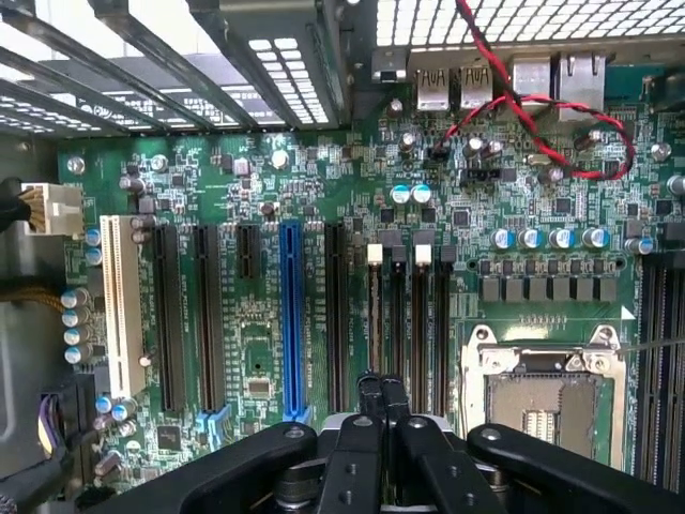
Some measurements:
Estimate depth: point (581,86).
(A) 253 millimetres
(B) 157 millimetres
B
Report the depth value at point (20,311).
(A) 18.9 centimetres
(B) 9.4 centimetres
A
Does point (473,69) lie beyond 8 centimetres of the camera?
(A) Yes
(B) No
A
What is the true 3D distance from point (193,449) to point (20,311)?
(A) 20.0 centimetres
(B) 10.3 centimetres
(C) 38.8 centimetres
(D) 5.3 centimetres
B
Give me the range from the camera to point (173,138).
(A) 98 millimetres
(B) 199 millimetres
B
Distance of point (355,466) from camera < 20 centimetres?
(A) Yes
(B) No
A
